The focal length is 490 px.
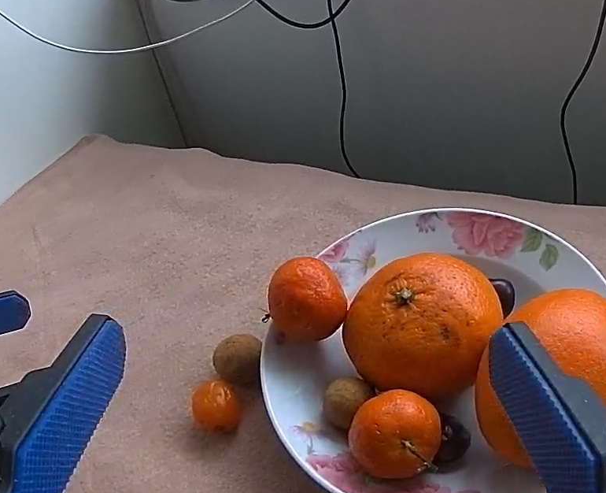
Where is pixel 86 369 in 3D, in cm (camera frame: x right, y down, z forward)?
(-4.6, 2.7, 9.3)

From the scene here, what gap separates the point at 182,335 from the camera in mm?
292

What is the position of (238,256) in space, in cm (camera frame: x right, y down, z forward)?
(-4.4, 0.7, 33.1)

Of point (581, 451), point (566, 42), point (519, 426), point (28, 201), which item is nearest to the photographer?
point (581, 451)

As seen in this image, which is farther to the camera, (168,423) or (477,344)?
(168,423)

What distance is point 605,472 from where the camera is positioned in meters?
0.063

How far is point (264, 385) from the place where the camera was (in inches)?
8.63

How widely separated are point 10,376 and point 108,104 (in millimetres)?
369

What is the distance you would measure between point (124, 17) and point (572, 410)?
0.606 m

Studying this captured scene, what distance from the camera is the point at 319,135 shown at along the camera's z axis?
21.04 inches

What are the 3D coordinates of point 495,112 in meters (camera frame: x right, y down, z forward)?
(0.182, -0.123, 0.418)

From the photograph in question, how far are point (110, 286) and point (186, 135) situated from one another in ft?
1.230

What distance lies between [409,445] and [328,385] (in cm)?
7.0

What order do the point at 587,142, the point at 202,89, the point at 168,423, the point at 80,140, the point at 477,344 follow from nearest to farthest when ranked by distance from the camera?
the point at 477,344 < the point at 168,423 < the point at 587,142 < the point at 80,140 < the point at 202,89

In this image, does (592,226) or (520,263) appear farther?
(592,226)

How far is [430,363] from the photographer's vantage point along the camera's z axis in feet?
0.625

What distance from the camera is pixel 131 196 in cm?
41.2

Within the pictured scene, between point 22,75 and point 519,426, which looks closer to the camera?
point 519,426

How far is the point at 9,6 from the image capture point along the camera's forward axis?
37.9 cm

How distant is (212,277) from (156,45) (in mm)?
395

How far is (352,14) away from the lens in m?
0.416

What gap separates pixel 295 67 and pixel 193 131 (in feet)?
0.710

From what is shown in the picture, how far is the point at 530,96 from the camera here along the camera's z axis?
39.1cm
